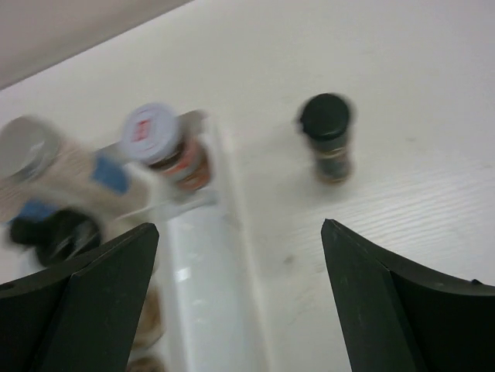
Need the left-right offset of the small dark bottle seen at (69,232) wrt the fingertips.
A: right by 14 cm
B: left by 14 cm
B
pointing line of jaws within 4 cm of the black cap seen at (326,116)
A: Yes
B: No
B
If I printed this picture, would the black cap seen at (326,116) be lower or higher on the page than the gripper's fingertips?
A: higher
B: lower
A
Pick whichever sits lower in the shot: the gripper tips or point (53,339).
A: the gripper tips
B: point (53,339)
B
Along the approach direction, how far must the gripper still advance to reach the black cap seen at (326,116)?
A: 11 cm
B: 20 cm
A
